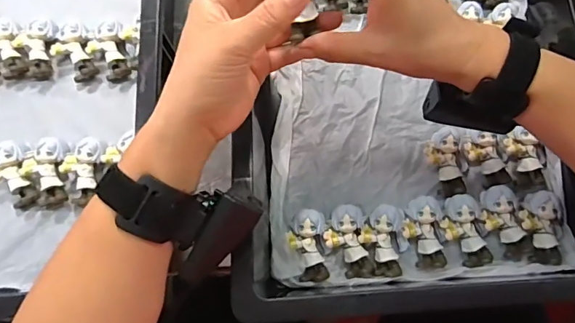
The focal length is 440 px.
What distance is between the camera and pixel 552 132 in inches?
11.13

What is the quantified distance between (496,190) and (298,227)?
17.5cm

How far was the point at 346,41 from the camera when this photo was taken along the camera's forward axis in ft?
0.908

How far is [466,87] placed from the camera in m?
0.285

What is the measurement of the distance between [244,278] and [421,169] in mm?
194

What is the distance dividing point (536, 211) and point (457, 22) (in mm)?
193

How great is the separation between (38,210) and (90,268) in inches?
7.86

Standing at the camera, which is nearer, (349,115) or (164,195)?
(164,195)

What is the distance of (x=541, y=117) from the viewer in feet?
0.914

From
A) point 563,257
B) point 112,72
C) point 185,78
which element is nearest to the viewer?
point 185,78

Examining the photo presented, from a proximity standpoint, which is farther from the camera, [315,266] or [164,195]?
[315,266]

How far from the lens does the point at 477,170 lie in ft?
1.298

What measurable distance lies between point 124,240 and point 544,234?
1.074ft

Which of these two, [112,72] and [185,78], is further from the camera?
[112,72]

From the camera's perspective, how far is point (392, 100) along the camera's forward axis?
1.389 ft

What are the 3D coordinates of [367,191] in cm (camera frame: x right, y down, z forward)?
(7.6, 2.8, 40.4)

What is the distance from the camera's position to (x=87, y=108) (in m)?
0.441

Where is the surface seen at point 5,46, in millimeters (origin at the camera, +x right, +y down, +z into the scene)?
(-267, -110, 438)

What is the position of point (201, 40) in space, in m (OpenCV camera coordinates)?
(-0.049, -0.070, 0.256)

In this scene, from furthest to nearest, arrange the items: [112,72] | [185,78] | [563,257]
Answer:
[112,72], [563,257], [185,78]

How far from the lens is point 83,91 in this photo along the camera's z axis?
0.447 m

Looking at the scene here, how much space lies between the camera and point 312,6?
0.284 metres

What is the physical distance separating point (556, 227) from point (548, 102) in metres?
0.158
